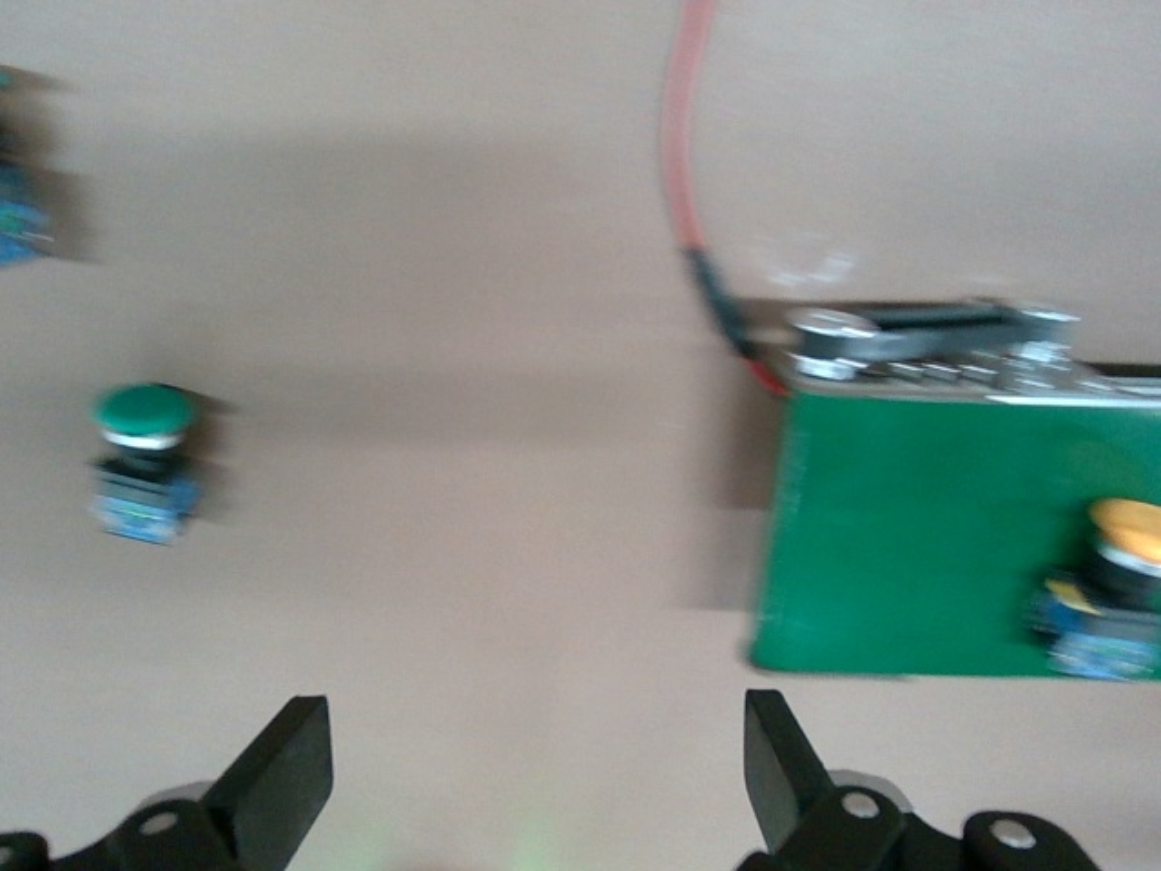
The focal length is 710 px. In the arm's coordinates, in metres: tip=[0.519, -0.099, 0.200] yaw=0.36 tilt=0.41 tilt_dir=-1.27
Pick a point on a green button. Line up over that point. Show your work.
Green button: at (142, 409)
Where the gripper would land: (574, 368)
Error right in the image ~ -0.209 m
Error up in the image ~ -0.010 m
Image right, in the arm's axes = (cos(yaw), sin(yaw)) = (cos(0.36), sin(0.36)) = (0.936, 0.352)
Image up, in the arm's axes = (-sin(yaw), cos(yaw)) = (-0.352, 0.936)
Move = error right * image right + error up * image up = -0.209 * (0.936, 0.352) + (-0.010) * (-0.352, 0.936) = (-0.192, -0.083) m
Target = tip + move = (0.519, -0.099) + (-0.192, -0.083) = (0.327, -0.182) m
Length of the move = sqrt((-0.192)**2 + (-0.083)**2) = 0.209 m
Already lined up (within 0.02 m)? 0.209 >= 0.02, so no
